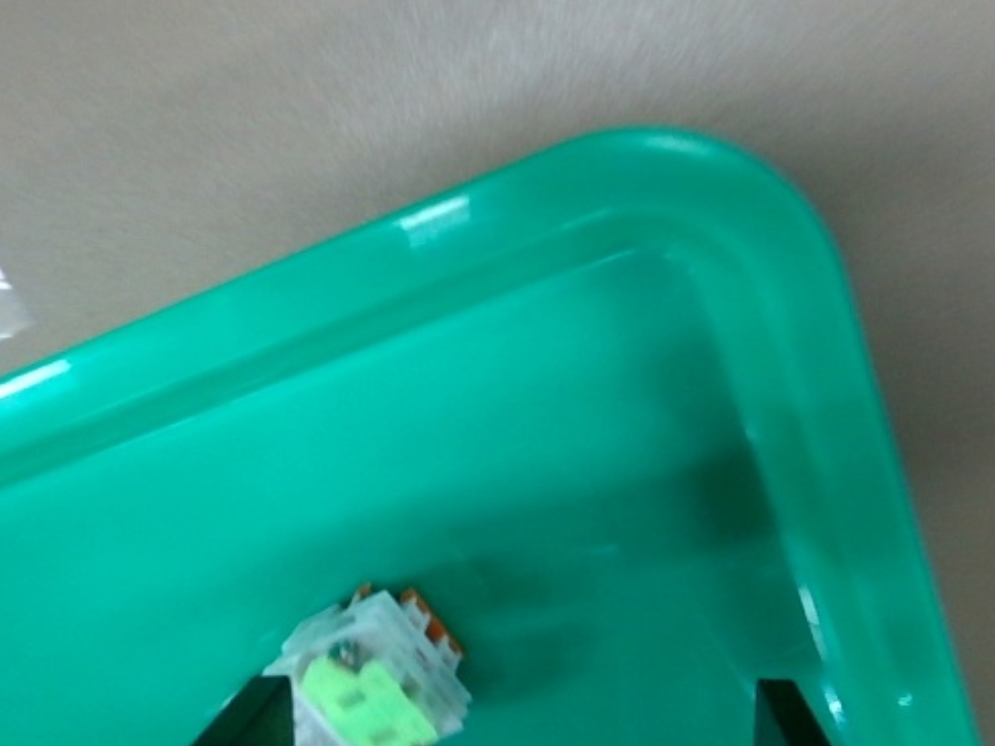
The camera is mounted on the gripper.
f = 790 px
<question>What's the approach-axis offset to the green tray at pixel (567, 397) from the fingertips? Report lengths in cm. Just the number.</question>
<answer>1.9</answer>
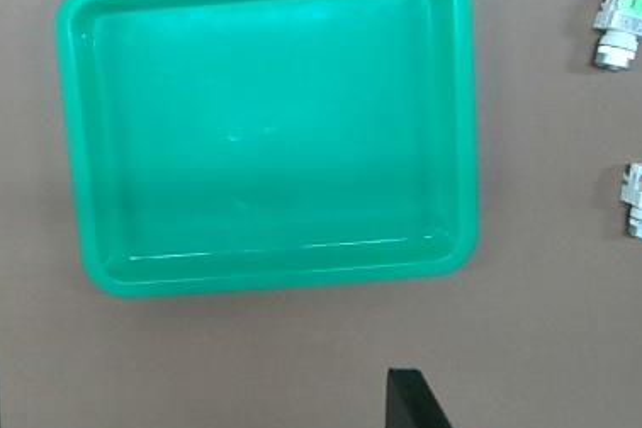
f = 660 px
<question>What's the approach-axis offset to the green tray at pixel (270, 119) from the fingertips? Report lengths in cm. Just the number.</question>
<answer>40.3</answer>
